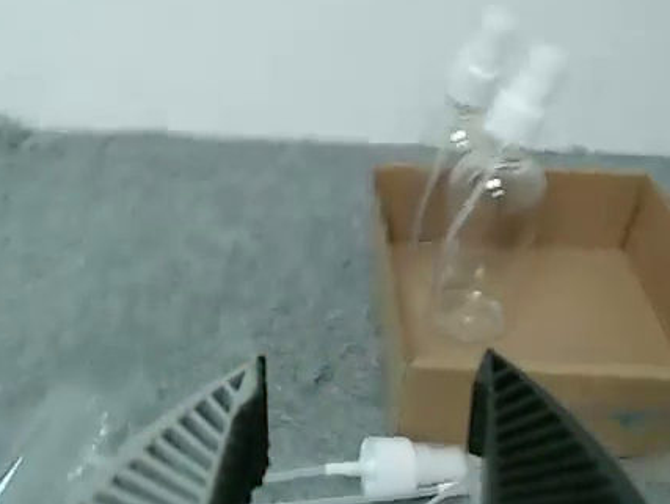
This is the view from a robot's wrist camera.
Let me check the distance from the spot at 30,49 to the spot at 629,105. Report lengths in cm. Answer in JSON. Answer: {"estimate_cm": 40.6}
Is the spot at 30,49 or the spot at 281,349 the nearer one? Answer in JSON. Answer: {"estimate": "spot at 281,349"}
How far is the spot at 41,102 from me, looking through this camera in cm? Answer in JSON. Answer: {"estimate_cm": 48.3}
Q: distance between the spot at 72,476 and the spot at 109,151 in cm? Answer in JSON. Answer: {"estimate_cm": 25.6}
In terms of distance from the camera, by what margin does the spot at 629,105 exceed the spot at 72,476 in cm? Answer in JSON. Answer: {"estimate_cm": 22.3}
